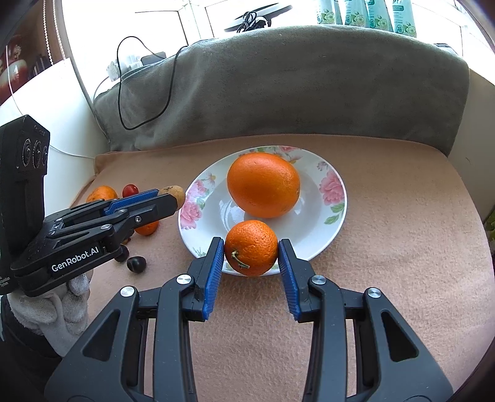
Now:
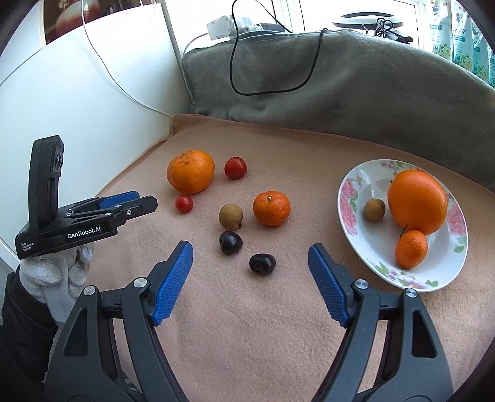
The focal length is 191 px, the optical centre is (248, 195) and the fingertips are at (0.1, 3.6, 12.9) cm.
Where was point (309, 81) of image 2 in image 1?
[170, 102]
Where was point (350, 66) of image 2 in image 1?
[199, 76]
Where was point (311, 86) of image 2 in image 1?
[178, 105]
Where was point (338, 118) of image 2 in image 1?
[205, 125]
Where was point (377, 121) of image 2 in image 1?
[237, 116]
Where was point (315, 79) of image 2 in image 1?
[180, 97]
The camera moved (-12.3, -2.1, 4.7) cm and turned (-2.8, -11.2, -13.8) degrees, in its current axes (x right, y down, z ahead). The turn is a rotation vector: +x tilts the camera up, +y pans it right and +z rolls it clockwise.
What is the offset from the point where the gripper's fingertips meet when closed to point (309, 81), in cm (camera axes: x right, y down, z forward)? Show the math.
In image 1: (170, 102)
Lens distortion: too large to triangulate
Depth ~ 25.0 cm
Right of the camera ~ 9.5 cm
Down from the camera ~ -18.0 cm
From the fingertips = (right, down, depth) - fingertips = (9.5, -18.0, 25.0) - (0.1, 3.6, 12.9) = (9.4, -21.6, 12.1) cm
If I closed now, would that point be between the fingertips? no
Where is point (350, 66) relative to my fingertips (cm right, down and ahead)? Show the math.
In image 1: (199, 76)
Lens distortion: too large to triangulate
Depth ~ 19.2 cm
Right of the camera ~ 14.2 cm
Down from the camera ~ -18.0 cm
From the fingertips = (right, down, depth) - fingertips = (14.2, -18.0, 19.2) - (0.1, 3.6, 12.9) = (14.1, -21.6, 6.3) cm
If I closed now, would that point be between the fingertips? no
